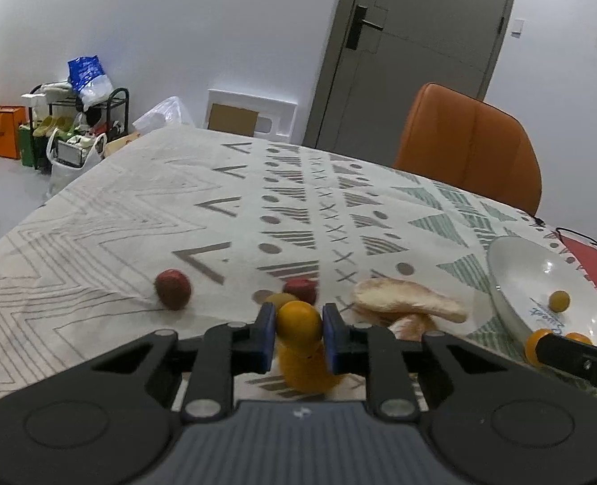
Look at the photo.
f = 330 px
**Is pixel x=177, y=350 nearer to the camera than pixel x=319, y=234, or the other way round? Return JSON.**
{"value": "pixel x=177, y=350"}

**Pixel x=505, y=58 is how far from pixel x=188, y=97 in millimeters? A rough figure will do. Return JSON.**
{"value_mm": 1697}

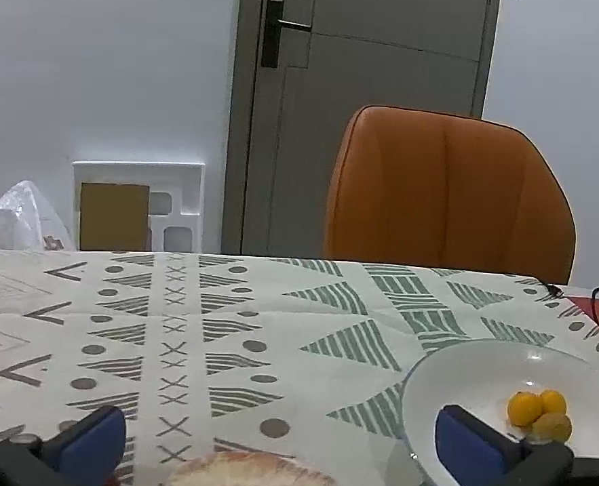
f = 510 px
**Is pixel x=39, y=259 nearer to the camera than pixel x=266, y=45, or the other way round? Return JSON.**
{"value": "pixel x=39, y=259"}

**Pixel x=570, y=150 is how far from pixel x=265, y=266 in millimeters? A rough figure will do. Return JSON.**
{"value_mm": 1111}

